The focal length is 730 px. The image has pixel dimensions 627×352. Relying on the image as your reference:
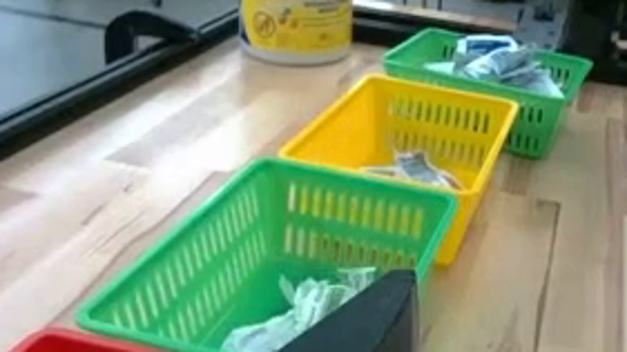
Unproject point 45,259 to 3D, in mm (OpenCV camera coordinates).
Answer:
(-145, 47, 449)

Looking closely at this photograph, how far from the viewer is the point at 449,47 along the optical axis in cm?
68.0

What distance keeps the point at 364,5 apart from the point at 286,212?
20.39 inches

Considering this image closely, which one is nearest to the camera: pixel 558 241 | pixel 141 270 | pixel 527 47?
pixel 141 270

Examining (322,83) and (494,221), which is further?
(322,83)

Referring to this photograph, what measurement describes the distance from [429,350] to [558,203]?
0.615 feet

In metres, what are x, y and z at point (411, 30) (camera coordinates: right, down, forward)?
(0.115, -0.168, 0.830)

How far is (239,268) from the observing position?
399mm

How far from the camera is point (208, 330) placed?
1.234ft

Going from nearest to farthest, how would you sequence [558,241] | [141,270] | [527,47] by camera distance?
[141,270]
[558,241]
[527,47]

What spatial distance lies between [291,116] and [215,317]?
0.914 ft

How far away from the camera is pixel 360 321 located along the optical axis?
3.43 inches

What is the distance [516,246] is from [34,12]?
2984mm

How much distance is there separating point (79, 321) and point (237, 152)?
28.0cm

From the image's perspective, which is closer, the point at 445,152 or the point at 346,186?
the point at 346,186

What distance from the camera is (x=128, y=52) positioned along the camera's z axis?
2.616ft

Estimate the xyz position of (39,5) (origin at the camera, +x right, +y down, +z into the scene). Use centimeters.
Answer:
(-105.1, -67.7, 316.7)

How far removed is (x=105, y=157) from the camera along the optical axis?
22.06 inches

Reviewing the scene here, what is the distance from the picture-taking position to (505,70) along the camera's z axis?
0.587 metres

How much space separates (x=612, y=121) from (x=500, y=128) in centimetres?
22.8

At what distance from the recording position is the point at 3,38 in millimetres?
2821

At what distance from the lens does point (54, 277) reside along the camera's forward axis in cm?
43.4

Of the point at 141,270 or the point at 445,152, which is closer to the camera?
the point at 141,270
